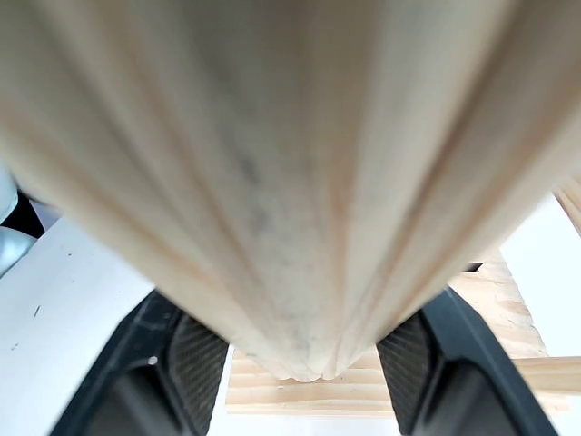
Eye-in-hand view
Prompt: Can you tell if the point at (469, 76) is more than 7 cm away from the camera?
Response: Nope.

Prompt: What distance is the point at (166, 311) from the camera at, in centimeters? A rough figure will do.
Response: Its depth is about 6 cm.

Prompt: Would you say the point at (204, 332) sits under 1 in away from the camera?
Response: Nope.

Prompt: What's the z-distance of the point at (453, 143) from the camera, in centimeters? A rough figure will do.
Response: Roughly 4 cm from the viewpoint.

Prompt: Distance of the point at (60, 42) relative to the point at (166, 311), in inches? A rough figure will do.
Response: Roughly 2 in.

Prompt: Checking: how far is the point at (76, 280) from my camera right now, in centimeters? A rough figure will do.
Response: Around 25 cm.

